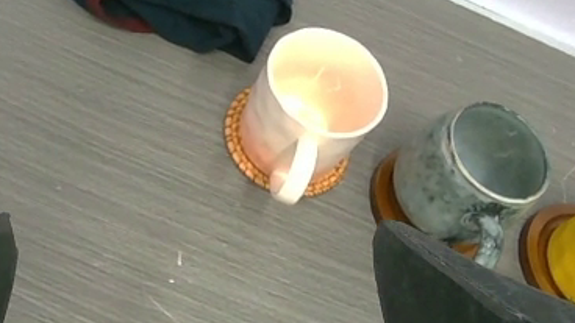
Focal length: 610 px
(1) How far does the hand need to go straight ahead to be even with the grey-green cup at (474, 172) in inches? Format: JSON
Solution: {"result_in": 7.5}
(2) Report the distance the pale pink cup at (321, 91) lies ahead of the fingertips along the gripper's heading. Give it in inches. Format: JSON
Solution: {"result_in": 10.4}
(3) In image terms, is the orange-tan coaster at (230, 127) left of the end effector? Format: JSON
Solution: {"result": false}
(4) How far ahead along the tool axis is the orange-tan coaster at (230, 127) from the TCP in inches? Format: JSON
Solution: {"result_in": 9.9}
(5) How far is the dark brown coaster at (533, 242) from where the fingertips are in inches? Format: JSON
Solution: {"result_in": 17.5}
